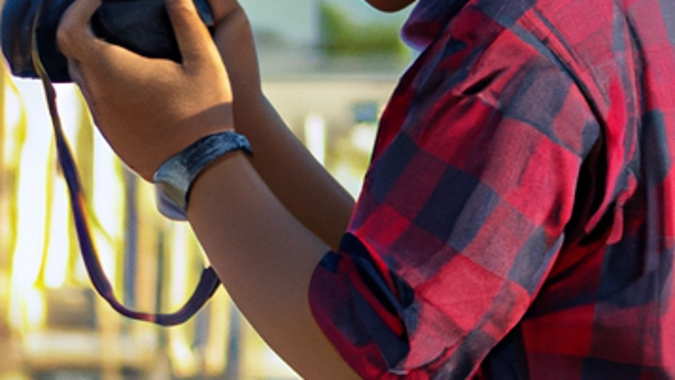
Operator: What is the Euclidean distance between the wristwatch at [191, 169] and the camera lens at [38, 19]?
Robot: 0.20 meters
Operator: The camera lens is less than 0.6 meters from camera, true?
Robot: nope
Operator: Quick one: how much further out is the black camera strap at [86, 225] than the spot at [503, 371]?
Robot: 0.21 meters
